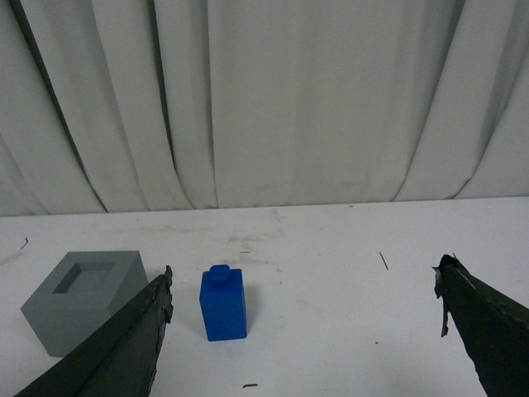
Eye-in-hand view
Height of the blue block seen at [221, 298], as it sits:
86 millimetres
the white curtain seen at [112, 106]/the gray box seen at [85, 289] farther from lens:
the white curtain
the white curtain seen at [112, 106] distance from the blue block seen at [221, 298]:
339 millimetres
